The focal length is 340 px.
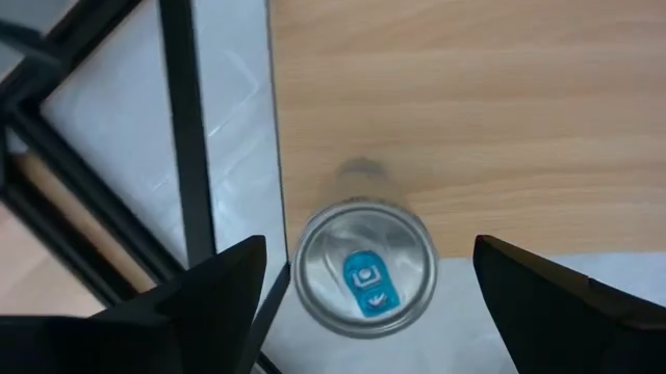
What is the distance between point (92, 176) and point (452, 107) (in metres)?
0.315

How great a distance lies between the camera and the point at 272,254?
0.308 metres

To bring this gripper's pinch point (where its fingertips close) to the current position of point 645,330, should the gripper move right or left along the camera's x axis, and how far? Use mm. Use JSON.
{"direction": "right", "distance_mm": 39}

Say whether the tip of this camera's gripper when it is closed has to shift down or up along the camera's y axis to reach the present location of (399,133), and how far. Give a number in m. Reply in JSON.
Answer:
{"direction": "up", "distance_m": 0.059}

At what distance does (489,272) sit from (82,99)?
1.157ft

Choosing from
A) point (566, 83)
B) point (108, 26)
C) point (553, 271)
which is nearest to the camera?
point (553, 271)

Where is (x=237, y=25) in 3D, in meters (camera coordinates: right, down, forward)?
(-0.081, -0.137, 0.277)

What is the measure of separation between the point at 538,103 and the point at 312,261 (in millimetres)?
201

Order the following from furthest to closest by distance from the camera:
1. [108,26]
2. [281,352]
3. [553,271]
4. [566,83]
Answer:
[281,352]
[108,26]
[566,83]
[553,271]

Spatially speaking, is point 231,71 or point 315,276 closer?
point 315,276

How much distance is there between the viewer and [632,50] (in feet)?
0.717

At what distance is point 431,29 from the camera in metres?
0.222

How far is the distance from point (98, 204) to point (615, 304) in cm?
36.1

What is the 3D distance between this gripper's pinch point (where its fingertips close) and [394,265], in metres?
0.012

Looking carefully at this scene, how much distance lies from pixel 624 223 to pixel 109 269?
17.05 inches

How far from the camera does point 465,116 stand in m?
0.230

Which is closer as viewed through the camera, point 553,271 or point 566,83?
point 553,271

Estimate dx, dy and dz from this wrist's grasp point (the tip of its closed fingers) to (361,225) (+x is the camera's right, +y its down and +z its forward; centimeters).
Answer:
(-0.2, -0.7, 0.3)

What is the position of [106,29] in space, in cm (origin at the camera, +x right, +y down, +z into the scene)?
(-19.2, -13.5, 27.9)

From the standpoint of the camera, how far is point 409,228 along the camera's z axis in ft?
0.364

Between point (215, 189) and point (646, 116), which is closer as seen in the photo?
point (646, 116)

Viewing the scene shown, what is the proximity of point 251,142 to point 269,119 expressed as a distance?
2.5 cm

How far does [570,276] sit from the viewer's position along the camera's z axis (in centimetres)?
7.5

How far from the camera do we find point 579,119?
0.227 m

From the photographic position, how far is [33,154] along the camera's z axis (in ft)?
0.957

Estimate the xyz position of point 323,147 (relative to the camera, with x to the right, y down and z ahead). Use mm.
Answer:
(-9, -31, 238)

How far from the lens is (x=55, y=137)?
0.973ft
